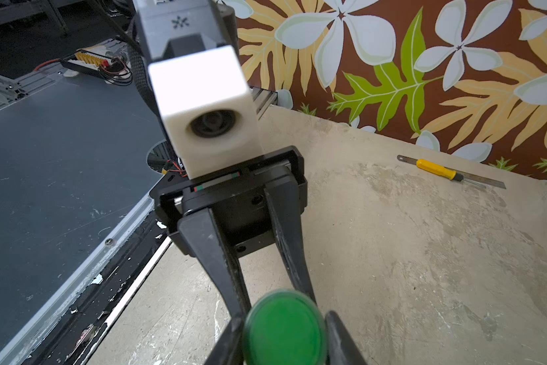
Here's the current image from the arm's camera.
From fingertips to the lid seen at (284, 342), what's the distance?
12 millimeters
